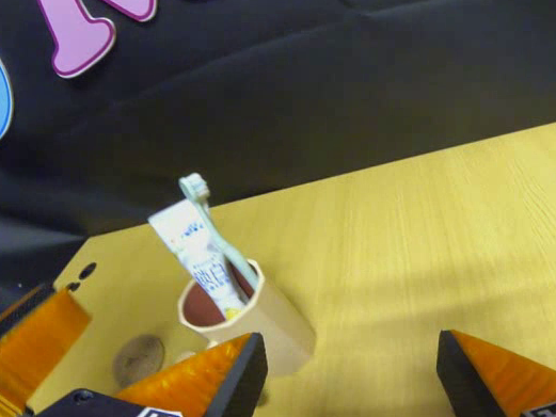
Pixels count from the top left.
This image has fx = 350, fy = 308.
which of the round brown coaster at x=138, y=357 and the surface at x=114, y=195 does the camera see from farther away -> the surface at x=114, y=195
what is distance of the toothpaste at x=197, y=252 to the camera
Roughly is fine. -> about 25 cm
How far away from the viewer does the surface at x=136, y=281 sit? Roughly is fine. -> about 51 cm
